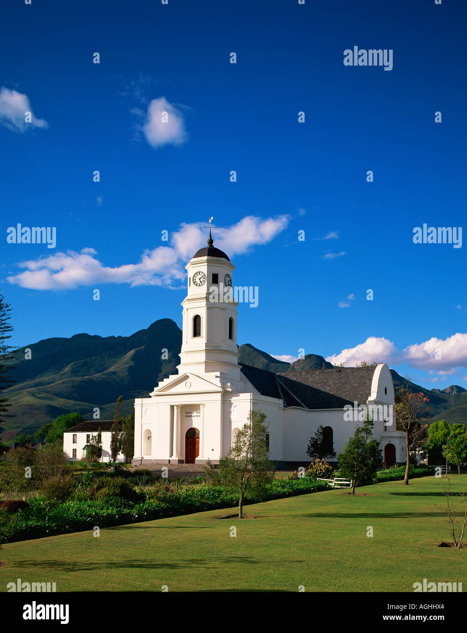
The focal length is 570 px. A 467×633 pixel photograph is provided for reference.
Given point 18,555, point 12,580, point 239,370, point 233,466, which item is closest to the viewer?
point 12,580

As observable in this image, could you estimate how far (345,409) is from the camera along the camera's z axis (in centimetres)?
5153

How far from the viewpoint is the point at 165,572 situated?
10336 mm

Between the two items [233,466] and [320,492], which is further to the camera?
[320,492]

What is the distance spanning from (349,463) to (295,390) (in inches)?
1139

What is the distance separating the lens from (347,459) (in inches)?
1107

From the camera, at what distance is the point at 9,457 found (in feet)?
87.9

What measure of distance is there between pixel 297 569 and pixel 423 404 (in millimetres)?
39485

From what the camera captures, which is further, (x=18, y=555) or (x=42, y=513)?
(x=42, y=513)

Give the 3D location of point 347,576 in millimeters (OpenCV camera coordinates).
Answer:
(1989, 4538, 9883)

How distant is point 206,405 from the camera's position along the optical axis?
4772cm

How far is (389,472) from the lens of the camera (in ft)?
142

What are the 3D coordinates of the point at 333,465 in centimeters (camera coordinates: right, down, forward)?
(885, 1313, 4997)

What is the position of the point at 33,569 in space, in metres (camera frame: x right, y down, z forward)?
(-3.72, 4.71, 10.54)

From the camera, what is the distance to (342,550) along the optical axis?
1251cm

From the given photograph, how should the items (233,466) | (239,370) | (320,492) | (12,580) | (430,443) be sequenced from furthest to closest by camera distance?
(430,443)
(239,370)
(320,492)
(233,466)
(12,580)

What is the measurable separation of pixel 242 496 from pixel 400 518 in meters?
5.37

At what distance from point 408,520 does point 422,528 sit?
195 cm

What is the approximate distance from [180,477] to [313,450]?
24.1 m

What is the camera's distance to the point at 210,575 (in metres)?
10.0

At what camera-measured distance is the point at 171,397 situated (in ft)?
164

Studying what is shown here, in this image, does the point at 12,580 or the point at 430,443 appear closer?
the point at 12,580

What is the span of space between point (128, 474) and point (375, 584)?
1113 inches
